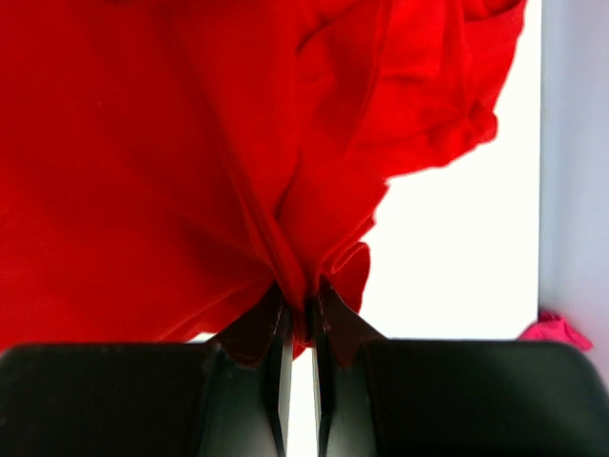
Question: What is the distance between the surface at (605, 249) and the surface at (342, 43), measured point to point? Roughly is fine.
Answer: 359 mm

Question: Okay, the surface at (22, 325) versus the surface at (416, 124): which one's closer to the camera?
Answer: the surface at (22, 325)

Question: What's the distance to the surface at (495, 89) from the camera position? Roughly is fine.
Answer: 277 mm

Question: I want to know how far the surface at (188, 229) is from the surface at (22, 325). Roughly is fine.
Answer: 85 mm

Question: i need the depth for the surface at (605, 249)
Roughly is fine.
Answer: 378 mm

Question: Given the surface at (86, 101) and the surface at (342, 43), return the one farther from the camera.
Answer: the surface at (342, 43)

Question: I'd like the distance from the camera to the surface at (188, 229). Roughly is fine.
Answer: 186 mm

